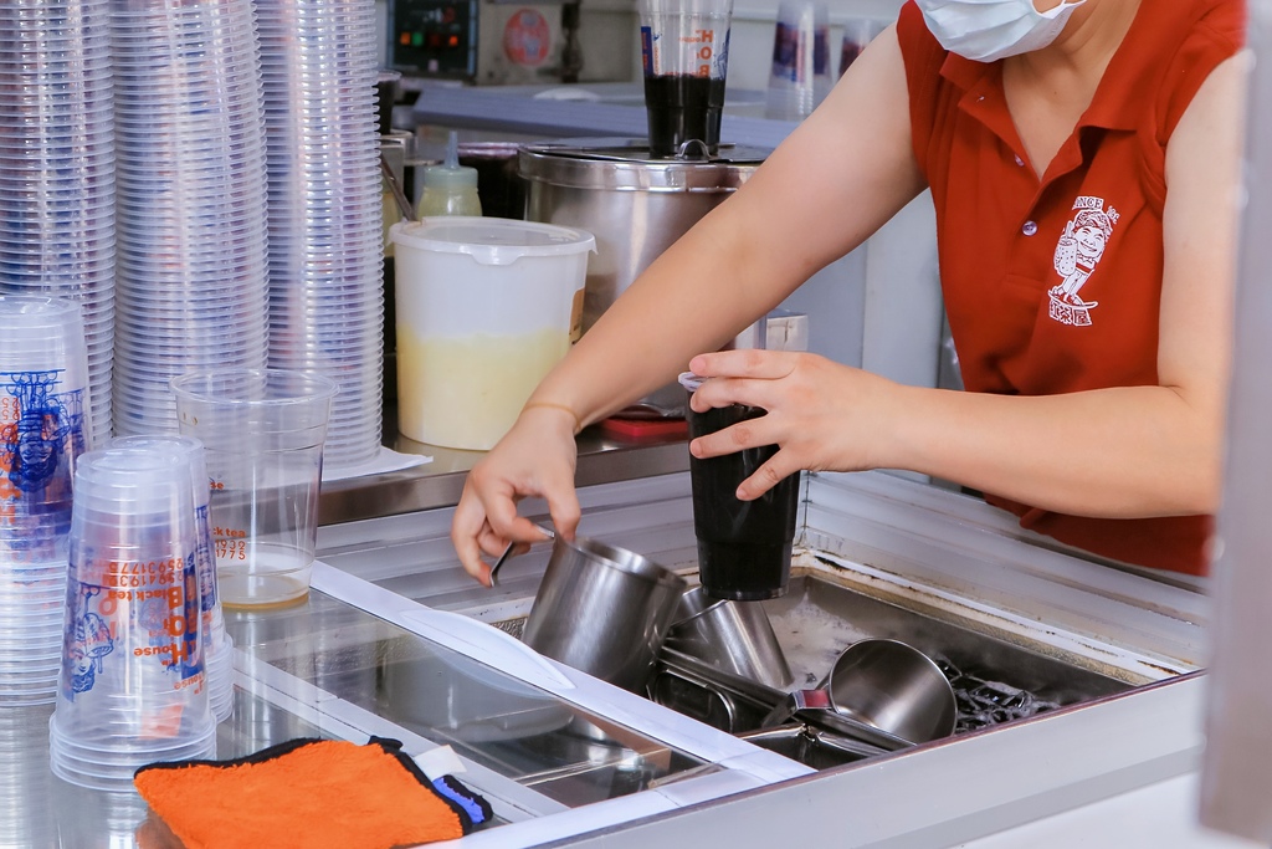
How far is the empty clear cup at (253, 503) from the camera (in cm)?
197.4
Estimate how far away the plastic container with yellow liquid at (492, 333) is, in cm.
231.8
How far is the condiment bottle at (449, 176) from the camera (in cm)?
256.4
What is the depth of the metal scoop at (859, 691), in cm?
202.5
